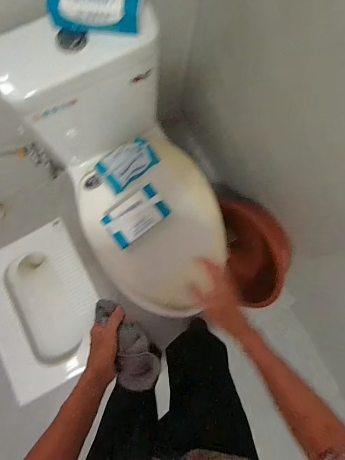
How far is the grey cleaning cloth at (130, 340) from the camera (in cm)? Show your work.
Edges: (106, 299), (142, 392)
True size ≈ 17.5 cm
Apparent size = √((142 − 106)² + (392 − 299)²) = 100 px
Focal length ≈ 280 px
Depth = focal length × true size ÷ apparent size = 280 × 17.5 ÷ 100 = 49.0 cm
